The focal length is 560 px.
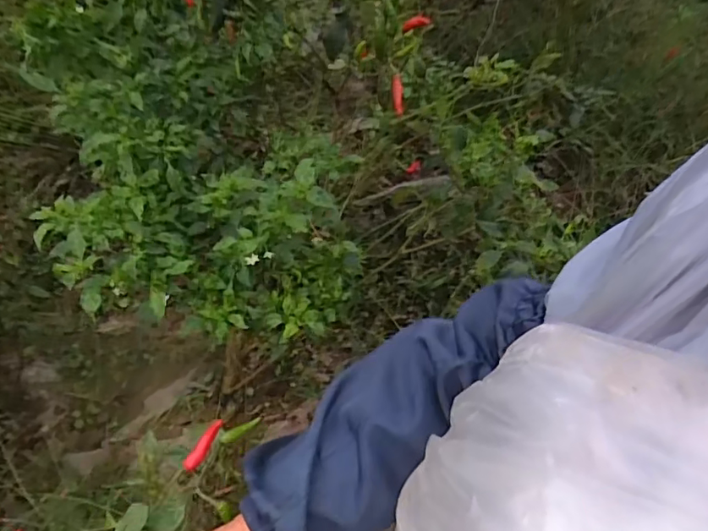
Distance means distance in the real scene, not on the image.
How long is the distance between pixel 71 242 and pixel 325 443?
1.354ft

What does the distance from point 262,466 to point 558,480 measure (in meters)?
0.272

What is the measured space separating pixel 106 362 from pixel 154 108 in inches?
29.52

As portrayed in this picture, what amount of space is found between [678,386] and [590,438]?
0.089ft

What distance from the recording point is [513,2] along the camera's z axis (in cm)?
135.6

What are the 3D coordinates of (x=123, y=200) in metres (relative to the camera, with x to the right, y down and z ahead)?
(-0.279, -0.078, 0.673)

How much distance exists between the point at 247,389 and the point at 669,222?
1059 millimetres

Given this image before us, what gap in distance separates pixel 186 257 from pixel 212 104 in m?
0.209

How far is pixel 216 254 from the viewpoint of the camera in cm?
69.2

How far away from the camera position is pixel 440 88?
3.350 feet

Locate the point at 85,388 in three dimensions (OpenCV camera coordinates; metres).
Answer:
(-0.575, 0.264, 1.191)

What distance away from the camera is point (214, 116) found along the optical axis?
73.1 centimetres

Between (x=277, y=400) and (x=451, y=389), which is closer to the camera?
(x=451, y=389)

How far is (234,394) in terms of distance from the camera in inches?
45.85

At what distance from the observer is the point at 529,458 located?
170mm

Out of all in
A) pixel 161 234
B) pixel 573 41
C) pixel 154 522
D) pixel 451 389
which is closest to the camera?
pixel 451 389

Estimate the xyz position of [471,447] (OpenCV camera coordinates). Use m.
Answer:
(0.042, 0.065, 0.199)

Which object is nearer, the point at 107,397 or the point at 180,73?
the point at 180,73

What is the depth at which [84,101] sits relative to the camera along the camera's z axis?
680mm

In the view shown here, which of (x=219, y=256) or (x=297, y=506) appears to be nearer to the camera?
(x=297, y=506)

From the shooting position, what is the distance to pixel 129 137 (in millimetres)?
665

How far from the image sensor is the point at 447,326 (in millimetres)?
426

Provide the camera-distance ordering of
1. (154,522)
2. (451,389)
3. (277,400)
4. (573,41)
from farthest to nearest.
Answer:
(573,41) > (277,400) > (154,522) > (451,389)
